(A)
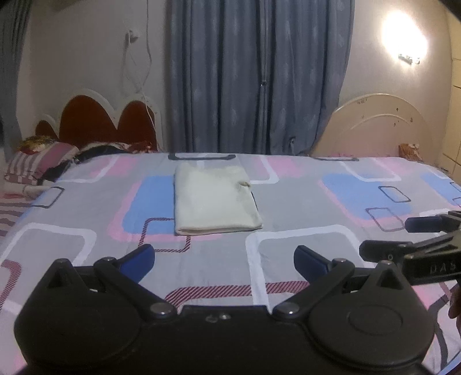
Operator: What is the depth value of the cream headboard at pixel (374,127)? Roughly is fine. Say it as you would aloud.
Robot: One hundred fifty-four centimetres
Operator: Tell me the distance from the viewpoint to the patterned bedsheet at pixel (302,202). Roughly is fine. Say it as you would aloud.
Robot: Fifty-three centimetres
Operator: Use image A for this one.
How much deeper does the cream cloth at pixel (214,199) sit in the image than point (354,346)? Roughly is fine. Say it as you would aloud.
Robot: Forty-six centimetres
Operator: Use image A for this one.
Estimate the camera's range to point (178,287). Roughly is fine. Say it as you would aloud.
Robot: Thirty-one centimetres
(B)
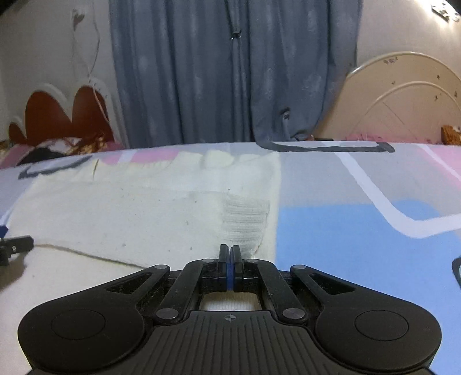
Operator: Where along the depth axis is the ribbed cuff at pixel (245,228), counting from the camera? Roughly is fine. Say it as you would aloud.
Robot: Seventeen centimetres
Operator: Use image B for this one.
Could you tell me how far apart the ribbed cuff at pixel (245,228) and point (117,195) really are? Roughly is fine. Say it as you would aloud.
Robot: Fifteen centimetres
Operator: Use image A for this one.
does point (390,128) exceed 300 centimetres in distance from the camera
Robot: Nope
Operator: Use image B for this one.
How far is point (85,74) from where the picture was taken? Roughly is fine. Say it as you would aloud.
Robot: Ninety-eight centimetres
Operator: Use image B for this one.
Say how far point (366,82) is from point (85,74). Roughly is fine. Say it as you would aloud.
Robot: One hundred seventy centimetres
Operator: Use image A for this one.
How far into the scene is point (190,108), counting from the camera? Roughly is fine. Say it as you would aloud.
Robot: One hundred forty-three centimetres
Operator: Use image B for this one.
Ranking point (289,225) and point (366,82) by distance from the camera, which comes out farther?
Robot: Point (366,82)
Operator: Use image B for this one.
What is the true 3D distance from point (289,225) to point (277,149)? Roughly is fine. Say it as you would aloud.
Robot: Fifteen centimetres
